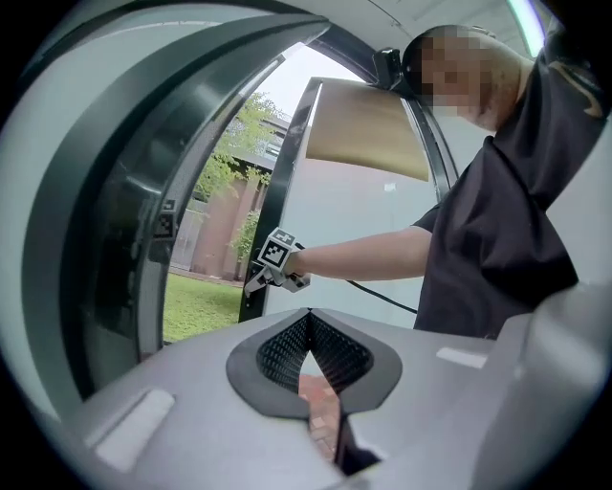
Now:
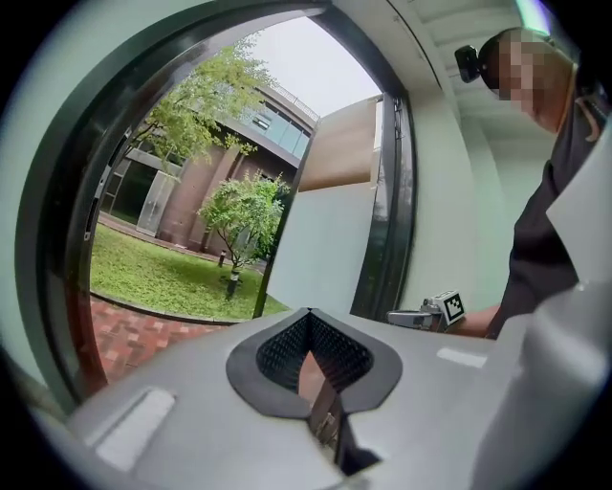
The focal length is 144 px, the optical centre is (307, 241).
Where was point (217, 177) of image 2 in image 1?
[242, 208]
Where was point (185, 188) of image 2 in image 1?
[213, 222]
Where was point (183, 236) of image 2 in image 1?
[216, 268]
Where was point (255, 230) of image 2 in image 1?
hidden
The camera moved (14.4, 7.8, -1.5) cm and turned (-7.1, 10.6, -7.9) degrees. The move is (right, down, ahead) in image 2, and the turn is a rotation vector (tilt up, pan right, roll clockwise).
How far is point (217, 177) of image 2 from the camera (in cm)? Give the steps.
Same point in image 1: (242, 208)
Lens distortion: too large to triangulate
Depth ≈ 553.3 cm
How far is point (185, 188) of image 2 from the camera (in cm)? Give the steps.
Same point in image 1: (213, 222)
Lens distortion: too large to triangulate
Depth ≈ 489.6 cm
